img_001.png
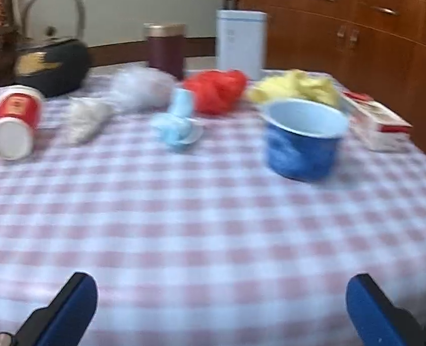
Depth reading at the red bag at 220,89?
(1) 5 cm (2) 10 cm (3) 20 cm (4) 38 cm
4
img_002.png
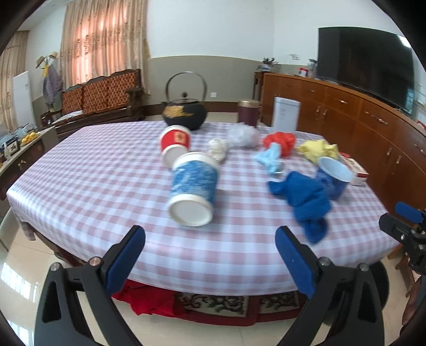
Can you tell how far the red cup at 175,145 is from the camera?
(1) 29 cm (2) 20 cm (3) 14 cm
1
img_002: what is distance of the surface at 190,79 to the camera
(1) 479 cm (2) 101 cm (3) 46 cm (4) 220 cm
4
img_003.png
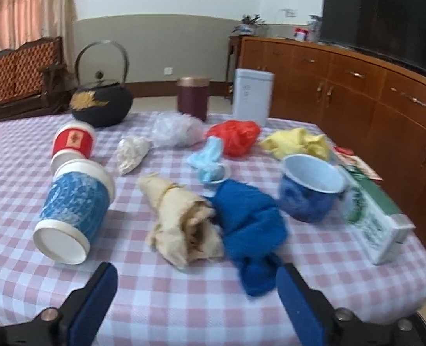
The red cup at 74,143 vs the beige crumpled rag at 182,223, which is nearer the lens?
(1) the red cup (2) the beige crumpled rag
2
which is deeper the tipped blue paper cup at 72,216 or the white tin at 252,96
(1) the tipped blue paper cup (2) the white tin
2
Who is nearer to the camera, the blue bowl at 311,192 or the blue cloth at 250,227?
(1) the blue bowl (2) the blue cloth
2
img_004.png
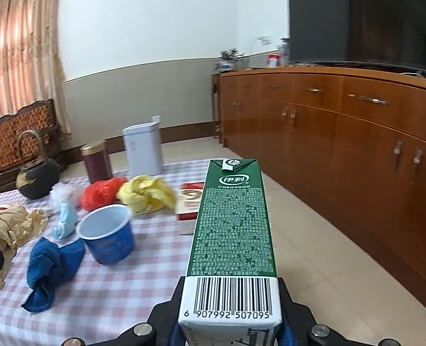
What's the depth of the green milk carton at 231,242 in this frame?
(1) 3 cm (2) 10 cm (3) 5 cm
2
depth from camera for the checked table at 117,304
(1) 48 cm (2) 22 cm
2
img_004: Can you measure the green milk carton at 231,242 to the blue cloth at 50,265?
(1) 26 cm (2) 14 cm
1
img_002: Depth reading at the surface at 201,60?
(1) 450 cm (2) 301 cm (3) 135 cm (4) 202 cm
4
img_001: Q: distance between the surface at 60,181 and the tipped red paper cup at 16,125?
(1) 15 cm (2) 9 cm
2
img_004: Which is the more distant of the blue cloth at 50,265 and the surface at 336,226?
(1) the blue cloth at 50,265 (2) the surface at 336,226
2
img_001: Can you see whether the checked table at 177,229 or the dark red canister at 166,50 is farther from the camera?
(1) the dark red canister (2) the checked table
1
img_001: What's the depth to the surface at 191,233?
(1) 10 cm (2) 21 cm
2
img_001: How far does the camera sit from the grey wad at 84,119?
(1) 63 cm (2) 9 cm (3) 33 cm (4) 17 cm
3
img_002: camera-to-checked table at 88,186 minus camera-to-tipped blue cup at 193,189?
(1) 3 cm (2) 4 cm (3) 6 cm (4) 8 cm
4
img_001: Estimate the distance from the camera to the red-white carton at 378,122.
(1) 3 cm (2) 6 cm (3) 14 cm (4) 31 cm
4
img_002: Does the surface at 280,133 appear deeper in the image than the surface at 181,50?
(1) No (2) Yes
1
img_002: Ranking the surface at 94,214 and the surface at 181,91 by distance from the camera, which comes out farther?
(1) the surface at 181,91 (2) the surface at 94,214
1
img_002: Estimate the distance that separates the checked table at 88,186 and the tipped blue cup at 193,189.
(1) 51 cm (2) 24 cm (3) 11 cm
2
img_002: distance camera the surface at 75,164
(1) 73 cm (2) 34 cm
2
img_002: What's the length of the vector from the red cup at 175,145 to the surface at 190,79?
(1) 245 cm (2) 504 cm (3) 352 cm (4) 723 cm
1
